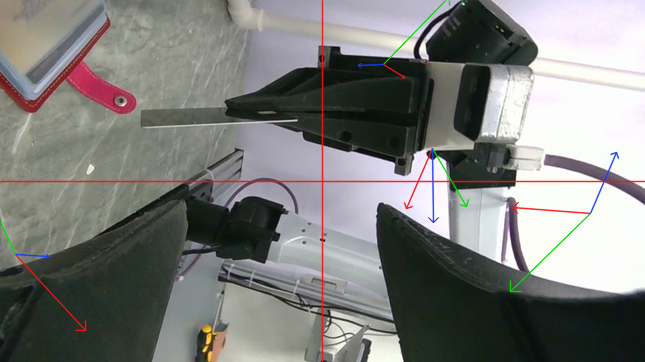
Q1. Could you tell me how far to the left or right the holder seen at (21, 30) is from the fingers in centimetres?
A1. 15.8 centimetres left, approximately.

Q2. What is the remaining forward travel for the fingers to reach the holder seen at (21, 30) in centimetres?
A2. Roughly 11.3 centimetres.

